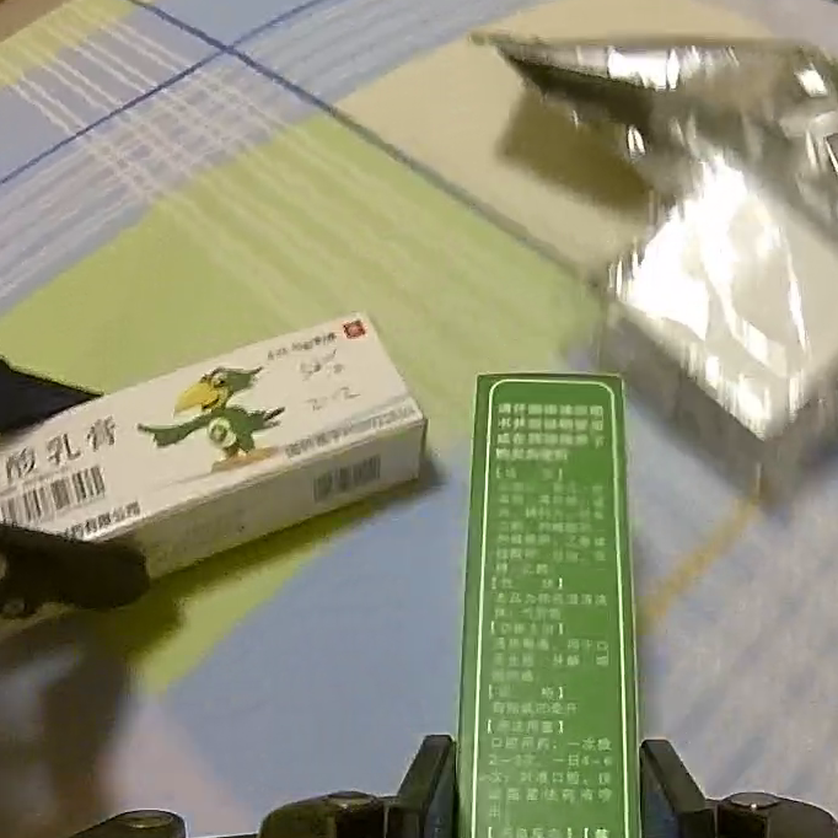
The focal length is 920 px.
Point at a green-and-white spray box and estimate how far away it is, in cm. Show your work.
Location: (549, 639)
Endpoints: (462, 668), (635, 668)
Apparent size = 635 - 462 = 173 px
True size ≈ 2.3 cm
Depth = focal length × true size / apparent size = 920 × 2.3 / 173 = 12.2 cm
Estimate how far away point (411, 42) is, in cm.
32.6
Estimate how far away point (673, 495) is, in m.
0.233
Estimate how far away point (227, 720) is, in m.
0.197
